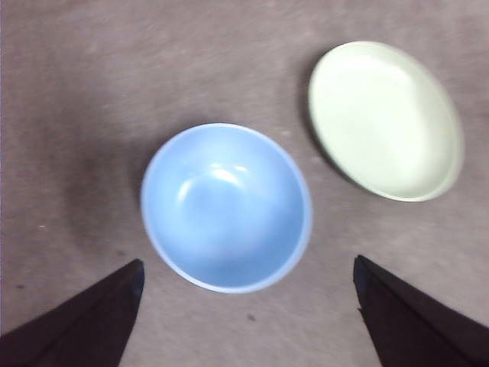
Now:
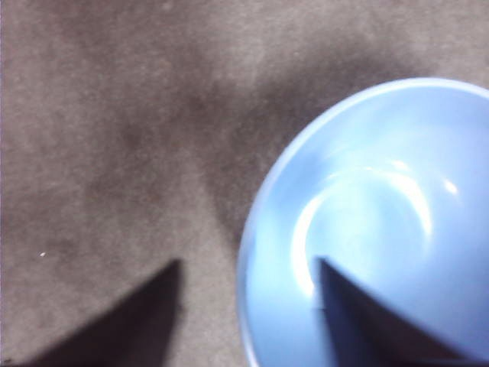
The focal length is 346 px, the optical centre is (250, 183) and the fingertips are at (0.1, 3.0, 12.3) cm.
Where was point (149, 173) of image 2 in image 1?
[99, 183]
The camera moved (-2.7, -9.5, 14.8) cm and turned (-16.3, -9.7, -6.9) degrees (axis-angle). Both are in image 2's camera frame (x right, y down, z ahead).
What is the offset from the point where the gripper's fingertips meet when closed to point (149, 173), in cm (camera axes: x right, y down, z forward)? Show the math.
Match in image 1: (99, 183)
Lens distortion: small
With the camera's turn undone = (99, 183) rotated by (16.3, 9.7, 6.9) degrees = (166, 70)
Parallax in y = 70 - 173 = -103 px
Pixels from centre = 70 - 183 = -113 px
Depth = (focal length · move down - pixels from centre · move ahead) / parallax = (346 · (-9.5) - (-113) · 14.8) / (-103) = (-3287 - (-1672.4)) / (-103) = -1614.6 / (-103) = 15.7 cm
Right of the camera = (x - centre x) · depth / focal length = (149 - 250) · 15.7 / 346 = -4.6 cm
Down from the camera = (y - centre y) · depth / focal length = (173 - 183) · 15.7 / 346 = -0.5 cm
From the fingertips = (right, down, depth) - fingertips = (-4.6, -0.5, 15.7) - (0.1, 3.0, 12.3) = (-4.7, -3.5, 3.4) cm
Between the fingers? no
